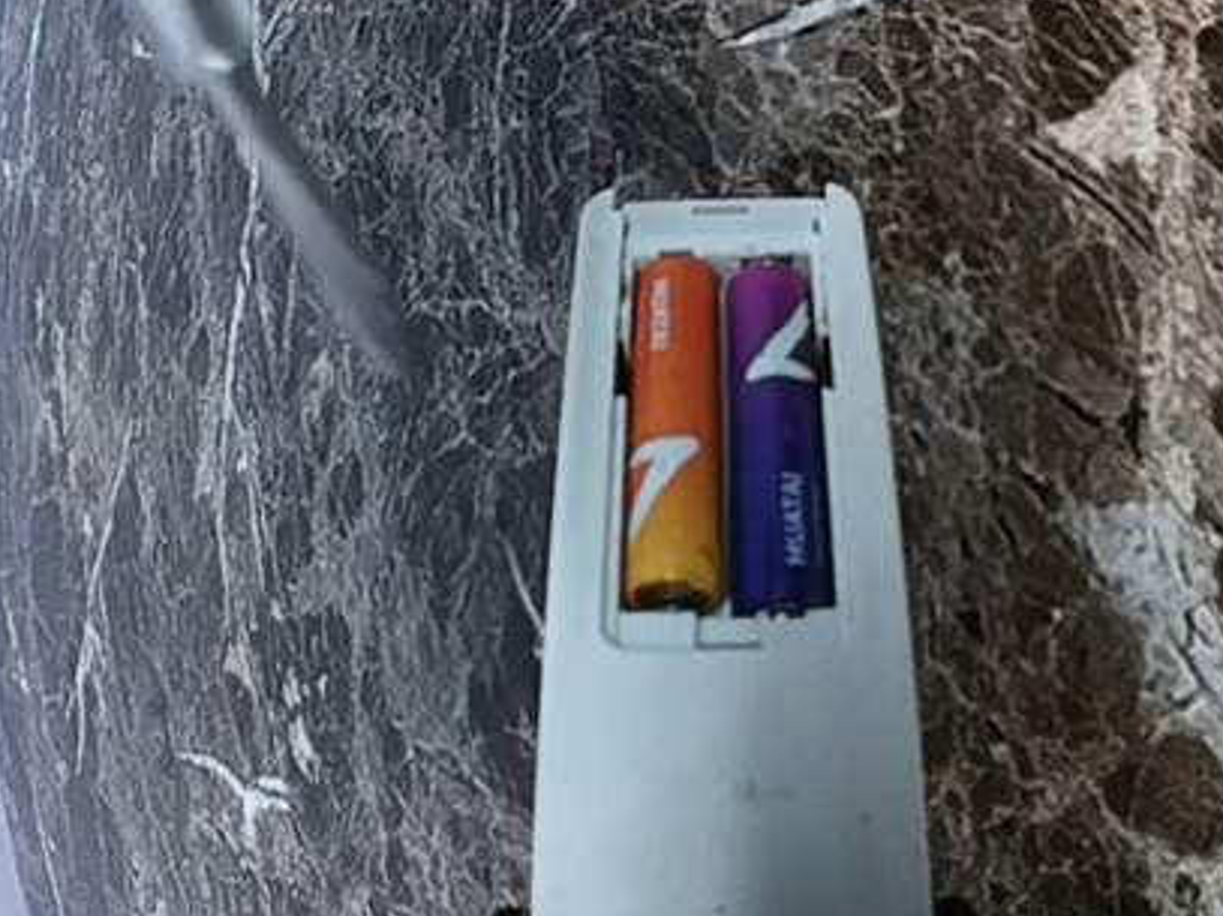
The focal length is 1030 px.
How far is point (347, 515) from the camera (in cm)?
21.7
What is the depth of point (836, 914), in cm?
7.9
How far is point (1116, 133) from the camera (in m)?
0.120
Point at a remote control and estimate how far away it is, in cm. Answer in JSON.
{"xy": [731, 854], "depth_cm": 8.3}
